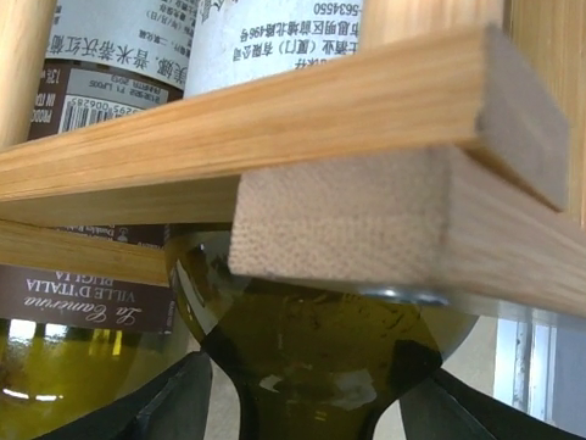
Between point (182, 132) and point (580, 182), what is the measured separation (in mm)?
100

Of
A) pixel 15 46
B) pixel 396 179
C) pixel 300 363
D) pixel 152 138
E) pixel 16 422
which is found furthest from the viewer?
pixel 16 422

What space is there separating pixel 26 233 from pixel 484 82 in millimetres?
104

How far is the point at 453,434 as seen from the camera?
89 mm

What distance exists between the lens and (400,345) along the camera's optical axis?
0.10m

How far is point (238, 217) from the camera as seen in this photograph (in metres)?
0.04

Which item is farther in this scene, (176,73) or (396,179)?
(176,73)

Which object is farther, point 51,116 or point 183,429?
point 51,116

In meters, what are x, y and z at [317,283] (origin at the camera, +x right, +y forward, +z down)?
(0.002, 0.041, 0.005)

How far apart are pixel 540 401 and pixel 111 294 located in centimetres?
24.4

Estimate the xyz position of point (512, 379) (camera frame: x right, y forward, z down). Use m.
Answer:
(0.119, 0.280, 0.087)

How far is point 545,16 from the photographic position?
12.9cm

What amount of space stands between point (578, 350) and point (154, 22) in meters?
0.27

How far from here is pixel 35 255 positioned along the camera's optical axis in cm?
11.3

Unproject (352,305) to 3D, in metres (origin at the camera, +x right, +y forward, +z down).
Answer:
(0.010, 0.090, 0.015)

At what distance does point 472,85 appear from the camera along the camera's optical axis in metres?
0.03

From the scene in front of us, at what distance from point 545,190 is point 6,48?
0.12m

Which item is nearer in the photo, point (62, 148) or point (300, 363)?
point (62, 148)

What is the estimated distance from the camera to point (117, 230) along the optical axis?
131 mm

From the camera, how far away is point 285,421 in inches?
4.09

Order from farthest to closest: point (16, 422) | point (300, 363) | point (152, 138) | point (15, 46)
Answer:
point (16, 422), point (15, 46), point (300, 363), point (152, 138)

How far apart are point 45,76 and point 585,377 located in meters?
0.29

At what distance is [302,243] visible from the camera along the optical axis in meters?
0.04
